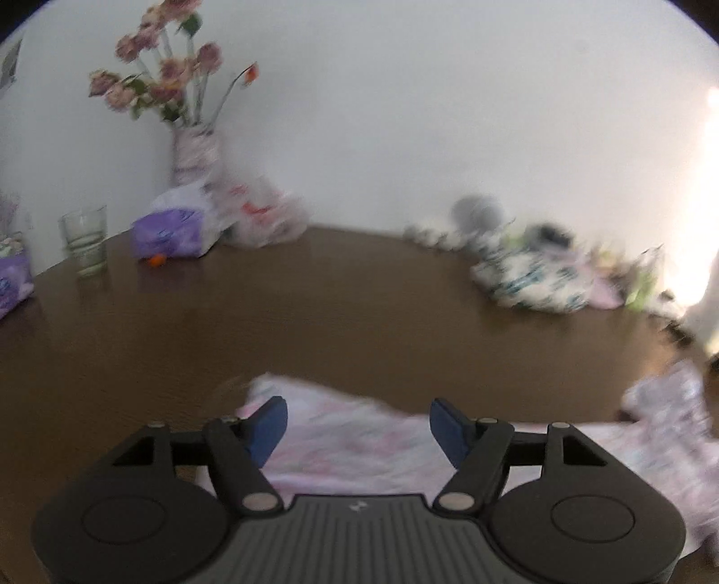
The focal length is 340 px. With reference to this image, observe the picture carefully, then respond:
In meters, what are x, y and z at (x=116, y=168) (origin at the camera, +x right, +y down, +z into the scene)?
(-0.648, -0.415, 0.650)

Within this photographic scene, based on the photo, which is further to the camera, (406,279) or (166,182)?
(166,182)

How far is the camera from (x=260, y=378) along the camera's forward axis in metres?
0.28

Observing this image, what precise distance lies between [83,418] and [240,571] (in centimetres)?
27.1

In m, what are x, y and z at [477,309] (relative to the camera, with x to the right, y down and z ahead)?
(0.162, -0.019, 0.437)

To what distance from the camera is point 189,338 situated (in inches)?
12.57

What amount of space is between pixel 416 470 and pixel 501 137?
686 mm

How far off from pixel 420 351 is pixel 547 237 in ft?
1.60

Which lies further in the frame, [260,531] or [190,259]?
[190,259]

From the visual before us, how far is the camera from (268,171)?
705 millimetres

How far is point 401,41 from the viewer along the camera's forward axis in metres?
0.51

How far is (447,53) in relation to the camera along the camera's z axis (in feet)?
1.68

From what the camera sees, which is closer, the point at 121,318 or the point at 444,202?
the point at 121,318

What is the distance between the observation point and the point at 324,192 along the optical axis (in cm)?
71.7

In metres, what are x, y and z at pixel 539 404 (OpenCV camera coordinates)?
(0.174, 0.078, 0.281)

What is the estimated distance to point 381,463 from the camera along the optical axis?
20.9 centimetres

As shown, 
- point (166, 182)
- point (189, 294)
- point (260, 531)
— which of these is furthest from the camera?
point (166, 182)

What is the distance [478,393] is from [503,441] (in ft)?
0.72

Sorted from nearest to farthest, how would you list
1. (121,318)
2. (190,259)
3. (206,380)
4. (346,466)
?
(346,466), (206,380), (121,318), (190,259)

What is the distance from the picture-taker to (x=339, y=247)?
593 mm

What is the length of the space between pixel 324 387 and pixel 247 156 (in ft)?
2.13

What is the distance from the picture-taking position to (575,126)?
532mm

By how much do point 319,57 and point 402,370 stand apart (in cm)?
67.7
